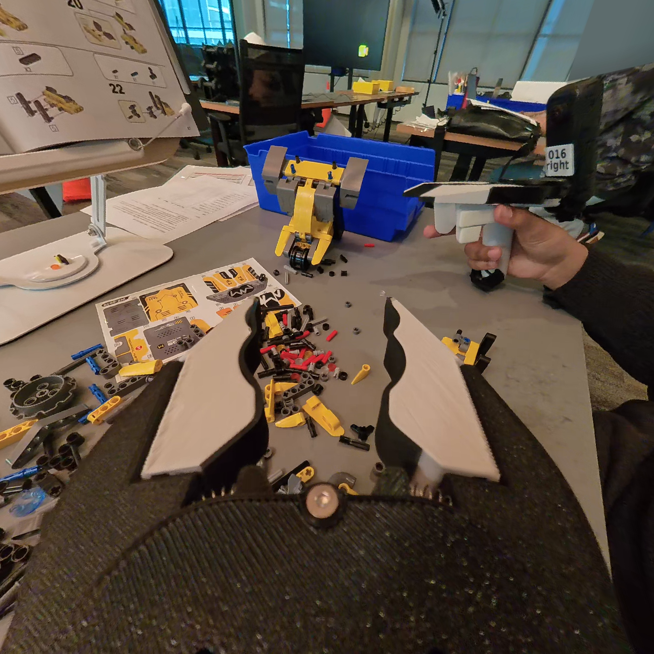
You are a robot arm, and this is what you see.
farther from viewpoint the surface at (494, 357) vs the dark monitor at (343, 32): The dark monitor at (343, 32).
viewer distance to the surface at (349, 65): 474 centimetres.
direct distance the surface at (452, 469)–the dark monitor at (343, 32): 661 centimetres.
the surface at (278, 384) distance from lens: 23 centimetres.
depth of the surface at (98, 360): 25 centimetres.
